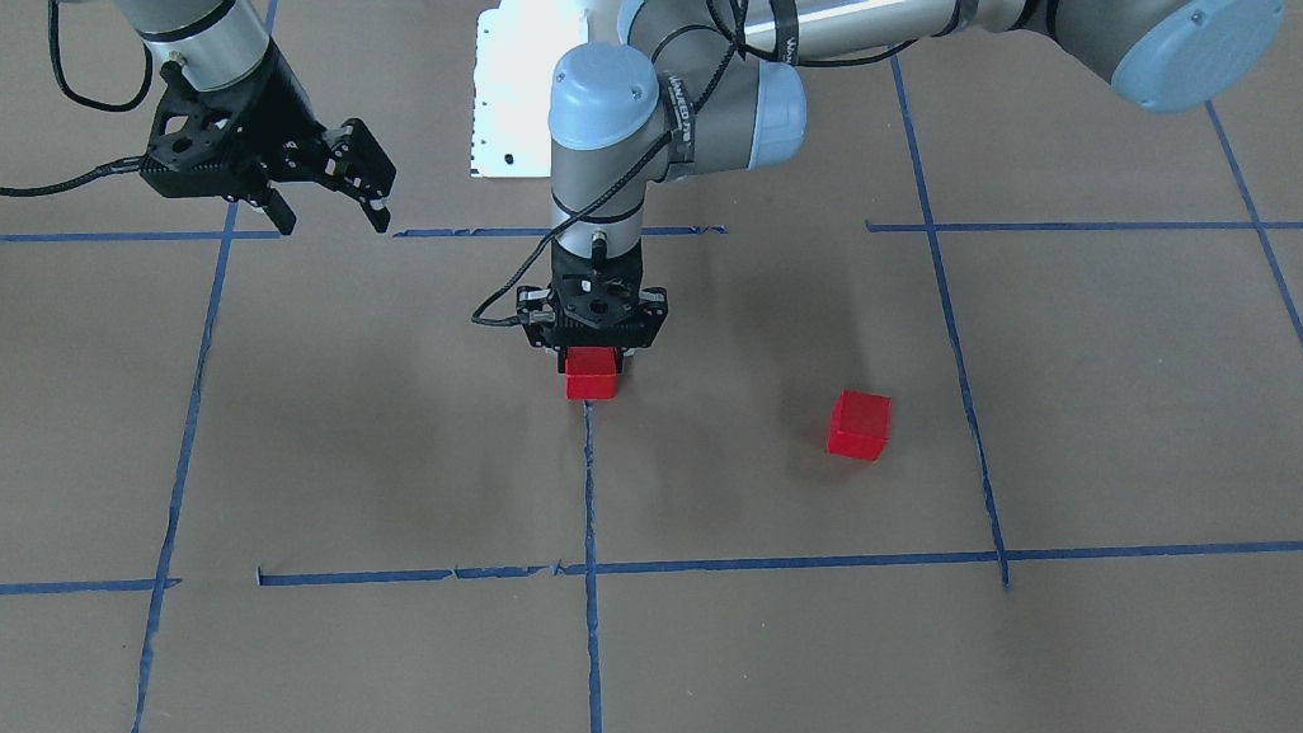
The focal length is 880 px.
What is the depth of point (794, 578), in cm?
84.2
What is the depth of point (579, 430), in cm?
89.1
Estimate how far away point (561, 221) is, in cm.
69.6
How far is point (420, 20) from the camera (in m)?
1.122
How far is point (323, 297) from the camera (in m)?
0.944
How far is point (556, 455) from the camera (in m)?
0.885
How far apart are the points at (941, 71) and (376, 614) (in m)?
0.952
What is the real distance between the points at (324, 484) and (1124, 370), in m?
0.850
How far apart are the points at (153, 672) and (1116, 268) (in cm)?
108.9
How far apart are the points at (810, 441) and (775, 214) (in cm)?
29.1
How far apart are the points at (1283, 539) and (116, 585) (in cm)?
113.0
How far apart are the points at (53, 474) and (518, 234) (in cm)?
52.7
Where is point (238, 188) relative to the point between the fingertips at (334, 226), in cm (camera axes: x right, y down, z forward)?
-0.4, 2.0, -17.0
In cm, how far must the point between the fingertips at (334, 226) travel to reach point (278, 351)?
21.3
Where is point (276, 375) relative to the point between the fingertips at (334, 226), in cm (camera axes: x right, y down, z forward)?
-11.2, 11.5, 14.4
